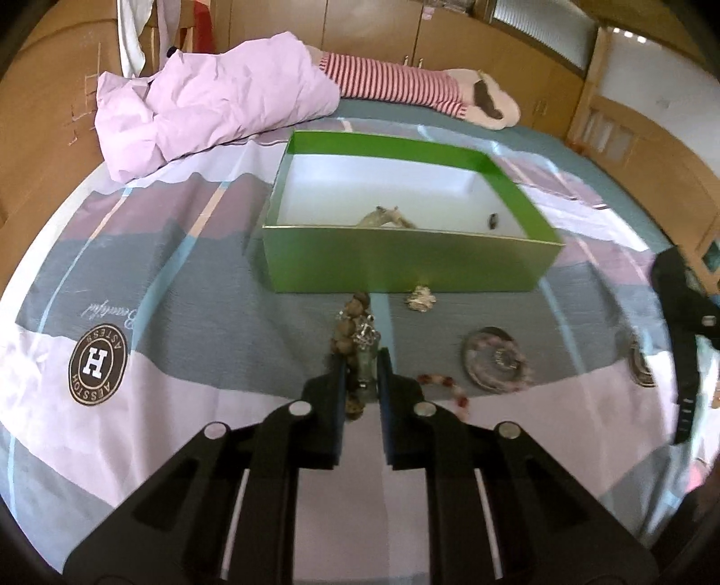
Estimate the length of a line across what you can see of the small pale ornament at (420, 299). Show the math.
True size ≈ 2.4 cm
Endpoints: (411, 309), (430, 290)
Apparent size = √((430 - 411)² + (309 - 290)²) = 27 px
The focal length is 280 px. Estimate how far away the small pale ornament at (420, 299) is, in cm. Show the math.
Depth = focal length · true size / apparent size = 280 · 2.4 / 27 = 24.9 cm
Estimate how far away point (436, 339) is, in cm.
21.8
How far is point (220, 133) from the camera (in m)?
0.39
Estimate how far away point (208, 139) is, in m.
0.39
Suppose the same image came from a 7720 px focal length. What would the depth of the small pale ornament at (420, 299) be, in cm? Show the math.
Depth = focal length · true size / apparent size = 7720 · 2.4 / 27 = 686.2 cm
